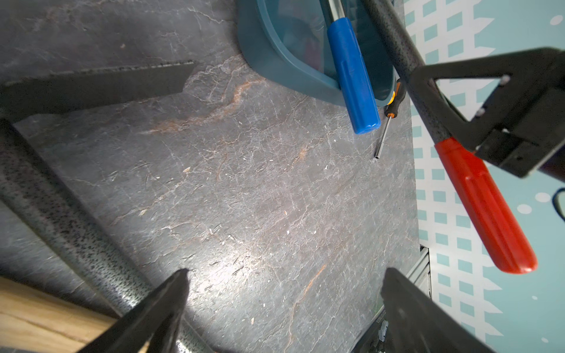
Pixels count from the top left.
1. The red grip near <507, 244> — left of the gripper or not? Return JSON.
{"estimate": false}
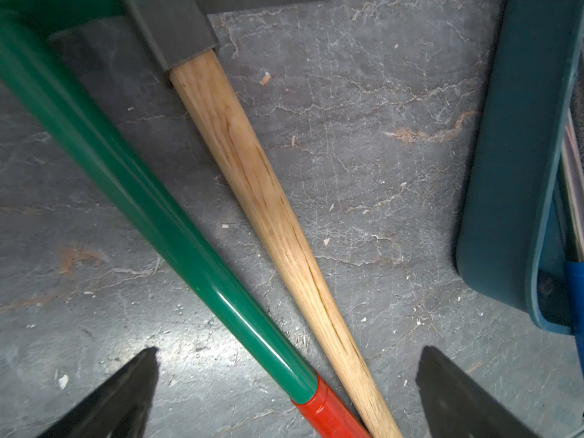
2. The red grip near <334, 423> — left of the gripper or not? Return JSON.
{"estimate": false}
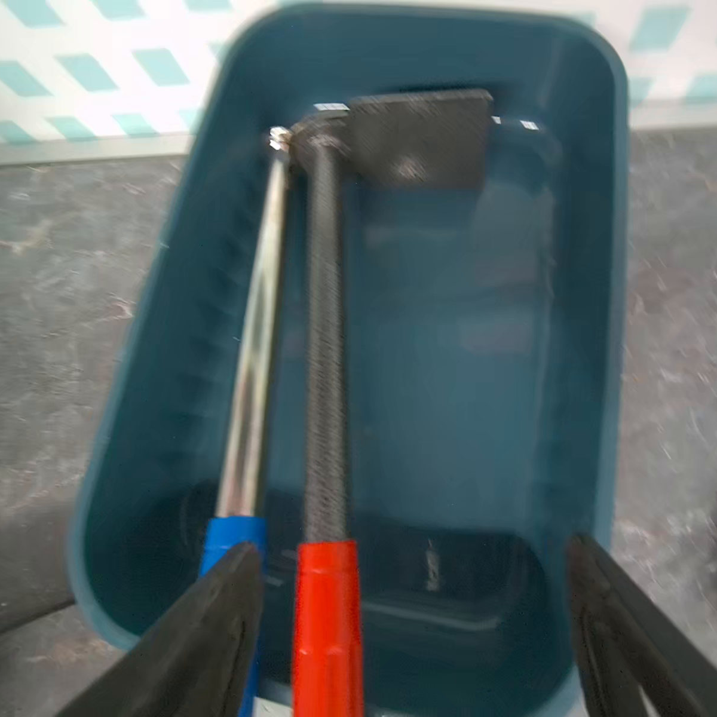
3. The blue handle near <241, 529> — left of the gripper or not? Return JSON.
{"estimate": true}
